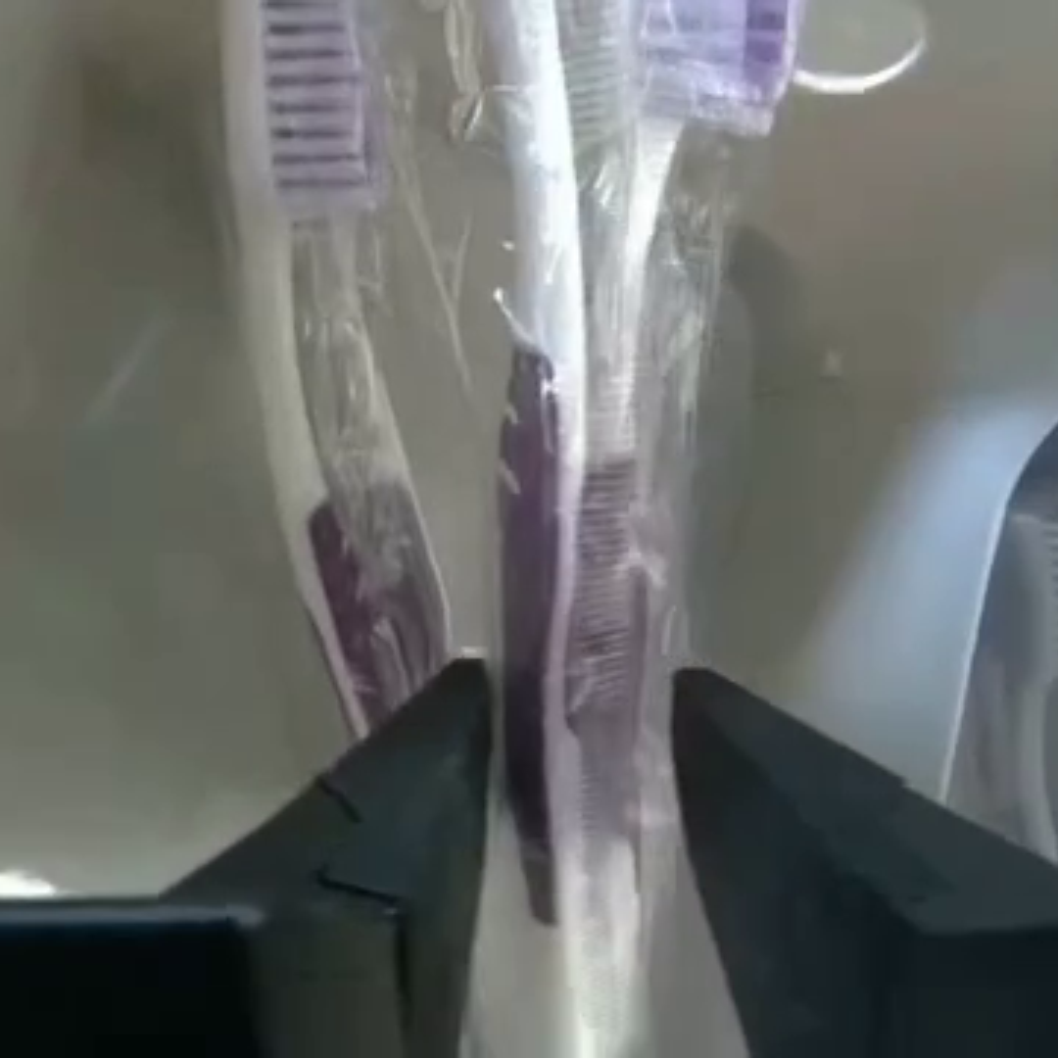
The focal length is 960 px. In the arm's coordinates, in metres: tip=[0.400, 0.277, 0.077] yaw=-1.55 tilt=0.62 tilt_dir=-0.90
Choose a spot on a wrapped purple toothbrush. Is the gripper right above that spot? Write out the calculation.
Wrapped purple toothbrush: pixel (542, 545)
Where the gripper would land: (583, 703)
Error right in the picture ≈ -0.013 m
Error up in the picture ≈ 0.018 m
Picture right, in the arm's axes = (cos(yaw), sin(yaw)) = (cos(-1.55), sin(-1.55)) = (0.021, -1.000)
Picture up, in the arm's axes = (-sin(yaw), cos(yaw)) = (1.000, 0.021)
Move = error right × picture right + error up × picture up = -0.013 × (0.021, -1.000) + 0.018 × (1.000, 0.021) = (0.018, 0.013) m
New position = tip + move = (0.400, 0.277) + (0.018, 0.013) = (0.418, 0.290) m
Length of the move = √(0.018² + 0.013²) = 0.022 m
Lined up (within 0.02 m)? 0.022 ≥ 0.02, so no
